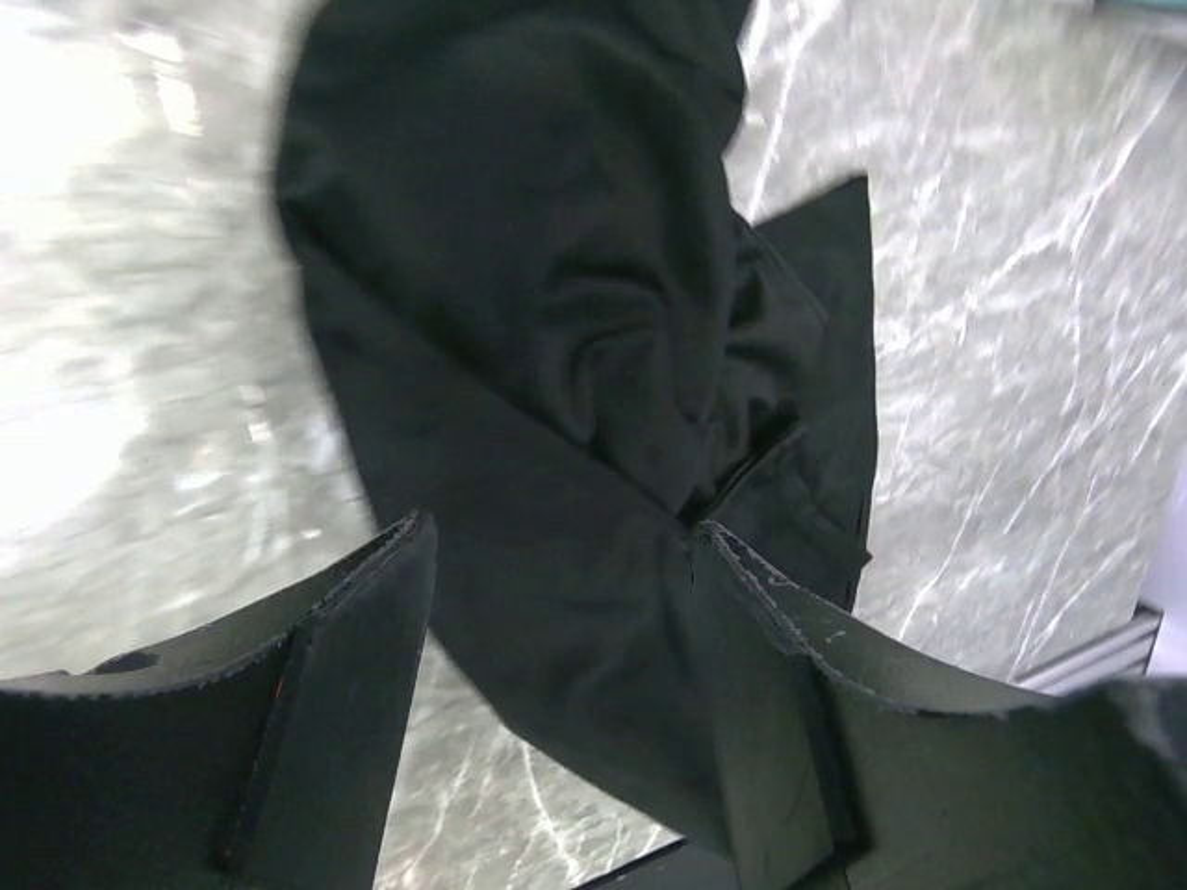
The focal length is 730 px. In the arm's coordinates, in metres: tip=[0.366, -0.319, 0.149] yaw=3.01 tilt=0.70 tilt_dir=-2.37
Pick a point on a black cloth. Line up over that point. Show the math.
Black cloth: pixel (579, 366)
Going straight down, the gripper lands at: (412, 391)
Offset right in the picture: about 0.060 m
Offset up in the picture: about 0.005 m
Picture right, in the arm's axes = (cos(yaw), sin(yaw)) = (cos(3.01), sin(3.01)) = (-0.991, 0.131)
Picture up, in the arm's axes = (-sin(yaw), cos(yaw)) = (-0.131, -0.991)
Move = offset right * picture right + offset up * picture up = 0.060 * (-0.991, 0.131) + 0.005 * (-0.131, -0.991) = (-0.060, 0.003) m
Target = tip + move = (0.366, -0.319) + (-0.060, 0.003) = (0.306, -0.316) m
Distance to move = sqrt((-0.060)^2 + 0.003^2) = 0.060 m
Already lined up (within 0.02 m)? 0.060 >= 0.02, so no
